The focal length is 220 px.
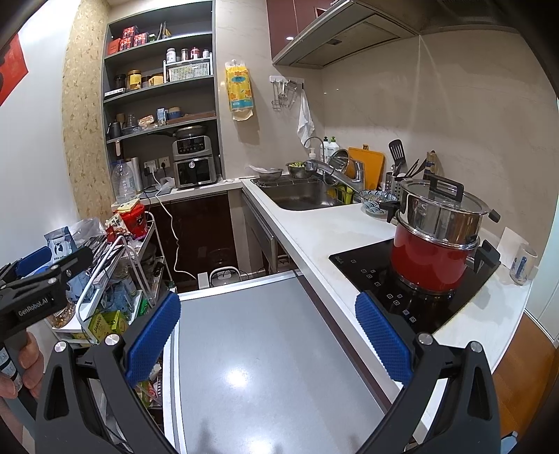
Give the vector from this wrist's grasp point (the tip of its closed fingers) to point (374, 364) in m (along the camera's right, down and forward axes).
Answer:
(0.156, 0.157, 0.123)

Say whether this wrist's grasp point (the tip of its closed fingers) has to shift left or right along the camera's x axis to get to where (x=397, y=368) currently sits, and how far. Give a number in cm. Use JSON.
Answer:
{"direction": "right", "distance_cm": 4.5}

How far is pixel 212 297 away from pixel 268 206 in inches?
16.68

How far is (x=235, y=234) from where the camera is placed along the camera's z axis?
60.89 inches

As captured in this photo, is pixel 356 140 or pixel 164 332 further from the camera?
pixel 356 140

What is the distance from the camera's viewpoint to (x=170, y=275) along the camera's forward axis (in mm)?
1460

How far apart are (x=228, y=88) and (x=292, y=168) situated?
2.119 ft

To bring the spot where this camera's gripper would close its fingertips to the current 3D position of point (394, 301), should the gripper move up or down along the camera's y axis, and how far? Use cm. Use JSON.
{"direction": "down", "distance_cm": 8.7}

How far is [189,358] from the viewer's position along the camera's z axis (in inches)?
15.32

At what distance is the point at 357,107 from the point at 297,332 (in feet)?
3.76

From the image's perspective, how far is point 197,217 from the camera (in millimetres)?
1416

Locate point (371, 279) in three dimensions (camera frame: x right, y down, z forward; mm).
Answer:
(212, 92, 402)

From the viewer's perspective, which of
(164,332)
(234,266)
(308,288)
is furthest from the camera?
(234,266)

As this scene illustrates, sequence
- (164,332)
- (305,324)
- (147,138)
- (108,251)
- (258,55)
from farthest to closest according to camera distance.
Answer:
1. (147,138)
2. (258,55)
3. (108,251)
4. (305,324)
5. (164,332)

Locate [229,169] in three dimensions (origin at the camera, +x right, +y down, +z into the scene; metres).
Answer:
(-0.257, -0.421, 1.326)

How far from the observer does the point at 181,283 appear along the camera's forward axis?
62.06 inches

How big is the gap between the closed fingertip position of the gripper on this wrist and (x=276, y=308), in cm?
42.0

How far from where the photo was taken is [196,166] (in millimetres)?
1210

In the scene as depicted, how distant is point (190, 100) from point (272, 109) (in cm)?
58.7

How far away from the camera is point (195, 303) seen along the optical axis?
54.7cm

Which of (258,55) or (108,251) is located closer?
(108,251)

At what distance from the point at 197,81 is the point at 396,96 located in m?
1.15

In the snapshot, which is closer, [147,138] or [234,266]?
[147,138]

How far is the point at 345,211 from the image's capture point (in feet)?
2.48

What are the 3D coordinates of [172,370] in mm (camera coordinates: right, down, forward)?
(-201, 281, 350)

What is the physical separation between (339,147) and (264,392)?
130.2cm

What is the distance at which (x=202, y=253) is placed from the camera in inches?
61.64
